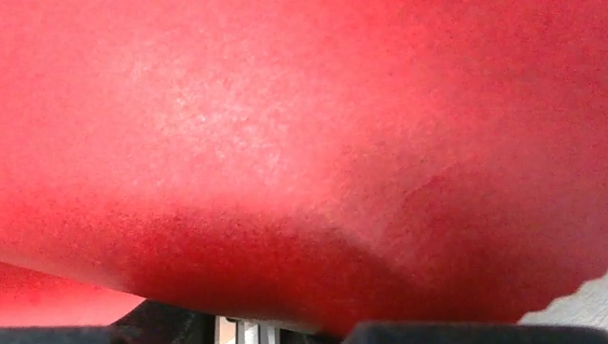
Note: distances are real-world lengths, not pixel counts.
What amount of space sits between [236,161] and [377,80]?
2.6 cm

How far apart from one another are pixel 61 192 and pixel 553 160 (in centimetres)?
8.5

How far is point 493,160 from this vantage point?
0.08 m

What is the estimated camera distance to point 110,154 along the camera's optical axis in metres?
0.08

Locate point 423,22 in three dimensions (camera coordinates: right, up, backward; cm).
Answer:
(1.8, 2.2, -7.3)

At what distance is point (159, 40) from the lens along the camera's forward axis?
0.241 feet

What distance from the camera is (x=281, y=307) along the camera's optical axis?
8.7 centimetres

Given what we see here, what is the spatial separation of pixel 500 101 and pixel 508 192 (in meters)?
0.01

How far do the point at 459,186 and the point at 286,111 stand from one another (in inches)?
1.22

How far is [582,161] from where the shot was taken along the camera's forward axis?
0.263 ft

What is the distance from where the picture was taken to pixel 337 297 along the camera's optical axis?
0.08 metres

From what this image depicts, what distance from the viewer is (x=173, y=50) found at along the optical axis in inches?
2.90

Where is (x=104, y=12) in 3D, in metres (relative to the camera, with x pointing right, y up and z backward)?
(-0.032, 0.026, -0.072)

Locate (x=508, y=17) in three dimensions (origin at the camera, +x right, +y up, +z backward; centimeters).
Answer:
(3.0, 2.3, -7.4)

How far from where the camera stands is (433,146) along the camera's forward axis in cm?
7.8

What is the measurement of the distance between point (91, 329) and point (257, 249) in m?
0.05

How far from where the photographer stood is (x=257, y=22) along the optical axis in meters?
0.07
